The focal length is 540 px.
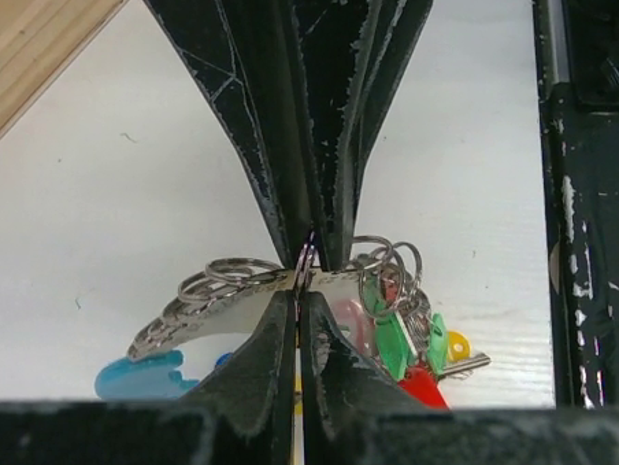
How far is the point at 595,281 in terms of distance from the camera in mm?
318

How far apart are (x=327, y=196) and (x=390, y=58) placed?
4.4cm

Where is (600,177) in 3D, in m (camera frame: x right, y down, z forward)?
(0.188, -0.035, 0.344)

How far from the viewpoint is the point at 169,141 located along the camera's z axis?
41.0cm

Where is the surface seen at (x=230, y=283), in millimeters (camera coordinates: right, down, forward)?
(-21, 14, 146)

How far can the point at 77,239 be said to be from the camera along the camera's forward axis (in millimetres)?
385

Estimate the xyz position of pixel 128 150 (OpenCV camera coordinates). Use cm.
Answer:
(-14.1, -6.4, 41.3)

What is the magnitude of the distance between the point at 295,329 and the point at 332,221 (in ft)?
0.086

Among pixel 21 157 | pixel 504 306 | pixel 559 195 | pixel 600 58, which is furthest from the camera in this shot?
pixel 21 157

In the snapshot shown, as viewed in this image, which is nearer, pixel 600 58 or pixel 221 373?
pixel 221 373

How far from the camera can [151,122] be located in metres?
0.420

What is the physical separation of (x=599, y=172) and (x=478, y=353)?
0.145 meters

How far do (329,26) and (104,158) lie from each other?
1.191 feet

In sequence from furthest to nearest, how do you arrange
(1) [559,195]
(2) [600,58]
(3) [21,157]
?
(3) [21,157] > (2) [600,58] > (1) [559,195]

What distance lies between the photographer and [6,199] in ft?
1.346

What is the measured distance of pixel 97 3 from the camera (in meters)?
0.462

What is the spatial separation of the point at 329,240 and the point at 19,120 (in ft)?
1.358

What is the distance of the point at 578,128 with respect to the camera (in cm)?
36.1

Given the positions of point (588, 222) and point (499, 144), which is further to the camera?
point (499, 144)

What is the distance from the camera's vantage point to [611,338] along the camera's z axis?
30.3 centimetres

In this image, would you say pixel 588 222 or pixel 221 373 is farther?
pixel 588 222

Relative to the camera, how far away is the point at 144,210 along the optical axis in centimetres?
38.7

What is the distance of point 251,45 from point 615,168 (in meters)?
0.325
